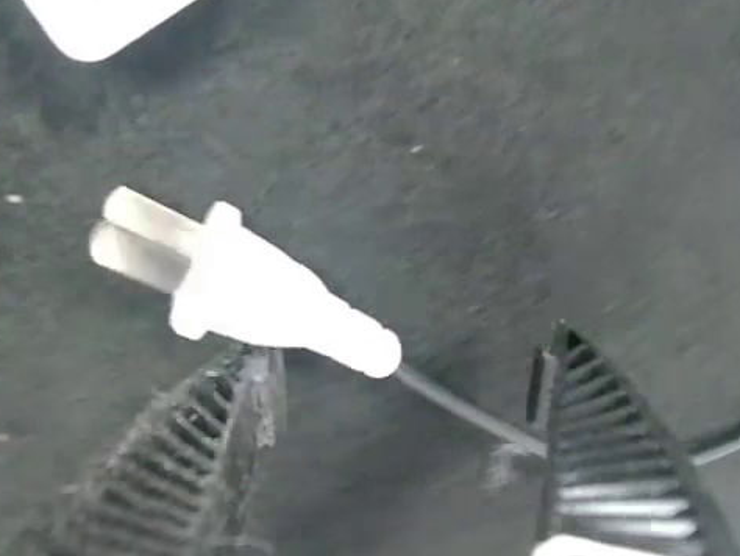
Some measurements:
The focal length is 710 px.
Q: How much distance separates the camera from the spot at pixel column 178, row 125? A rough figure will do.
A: 11 cm.
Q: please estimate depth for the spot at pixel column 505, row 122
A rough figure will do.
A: 13 cm.
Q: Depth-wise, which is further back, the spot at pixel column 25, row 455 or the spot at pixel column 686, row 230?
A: The spot at pixel column 686, row 230.
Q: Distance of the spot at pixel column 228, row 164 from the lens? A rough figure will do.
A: 12 cm.
